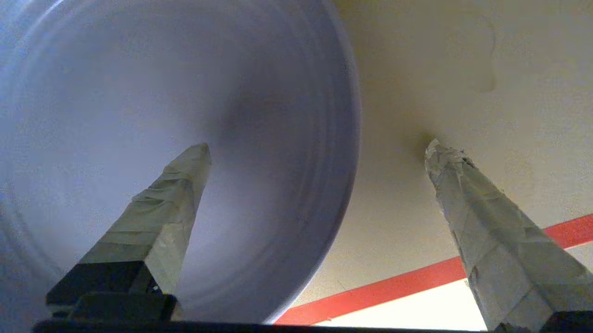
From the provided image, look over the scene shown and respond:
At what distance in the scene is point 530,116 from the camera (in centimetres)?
13.1

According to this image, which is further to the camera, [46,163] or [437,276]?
[46,163]

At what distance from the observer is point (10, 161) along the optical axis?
156 millimetres

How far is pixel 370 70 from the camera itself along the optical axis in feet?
0.467

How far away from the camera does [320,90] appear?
0.442 ft

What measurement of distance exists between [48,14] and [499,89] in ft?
0.749

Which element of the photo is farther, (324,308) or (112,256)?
(324,308)

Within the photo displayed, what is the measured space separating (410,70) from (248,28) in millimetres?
80

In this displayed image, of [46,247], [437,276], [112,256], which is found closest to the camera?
[112,256]

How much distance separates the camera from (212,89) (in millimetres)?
149

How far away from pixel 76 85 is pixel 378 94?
0.516ft

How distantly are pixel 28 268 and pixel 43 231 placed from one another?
0.059 ft

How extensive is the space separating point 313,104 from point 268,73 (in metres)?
0.028

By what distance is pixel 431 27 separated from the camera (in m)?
0.140

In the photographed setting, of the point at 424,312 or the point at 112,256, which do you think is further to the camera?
the point at 424,312

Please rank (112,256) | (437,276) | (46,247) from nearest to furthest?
(112,256)
(437,276)
(46,247)

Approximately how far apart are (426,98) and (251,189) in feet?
0.303

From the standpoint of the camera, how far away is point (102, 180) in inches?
6.08

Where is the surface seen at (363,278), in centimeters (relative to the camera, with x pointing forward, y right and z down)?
(13.0, 2.9, 4.8)

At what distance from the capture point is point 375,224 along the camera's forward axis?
13.5cm

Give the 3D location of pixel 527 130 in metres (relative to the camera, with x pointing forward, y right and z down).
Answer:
(0.131, 0.102, -0.017)

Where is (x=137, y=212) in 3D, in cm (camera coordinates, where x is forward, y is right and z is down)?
(8.5, -4.6, 1.2)

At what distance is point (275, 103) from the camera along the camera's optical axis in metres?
0.143
